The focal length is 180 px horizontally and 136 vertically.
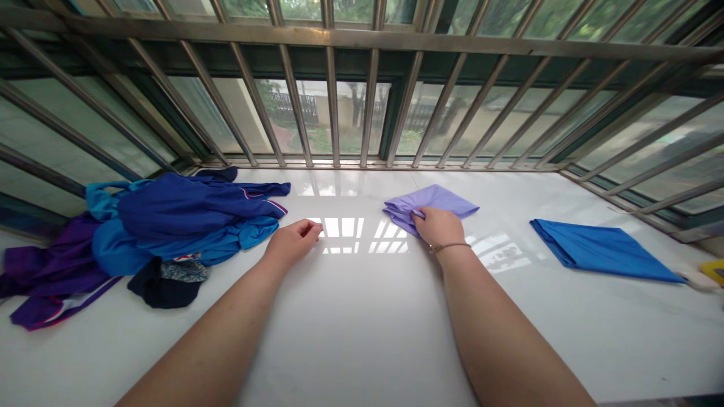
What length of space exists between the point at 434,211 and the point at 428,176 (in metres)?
0.334

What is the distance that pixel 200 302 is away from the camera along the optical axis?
31.3 cm

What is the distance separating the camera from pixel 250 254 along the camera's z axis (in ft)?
1.270

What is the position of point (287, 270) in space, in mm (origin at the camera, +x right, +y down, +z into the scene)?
(-123, 169, 312)

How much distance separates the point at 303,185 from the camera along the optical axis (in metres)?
0.739

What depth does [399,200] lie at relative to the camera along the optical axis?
0.489 metres

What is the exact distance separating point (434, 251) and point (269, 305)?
1.020ft

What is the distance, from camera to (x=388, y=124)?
0.597m

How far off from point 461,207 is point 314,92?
23.676 ft

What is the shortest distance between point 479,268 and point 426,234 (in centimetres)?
11.3

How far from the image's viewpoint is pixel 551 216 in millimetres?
794

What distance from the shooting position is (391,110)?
0.554 metres

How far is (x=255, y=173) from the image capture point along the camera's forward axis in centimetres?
64.6

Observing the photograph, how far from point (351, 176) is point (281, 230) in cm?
44.5

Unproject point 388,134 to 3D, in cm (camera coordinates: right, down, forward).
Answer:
(11.2, -29.7, 61.5)

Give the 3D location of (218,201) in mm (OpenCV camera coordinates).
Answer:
(-283, 8, 358)

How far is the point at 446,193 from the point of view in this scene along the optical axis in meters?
0.525

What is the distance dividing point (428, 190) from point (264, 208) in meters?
0.461
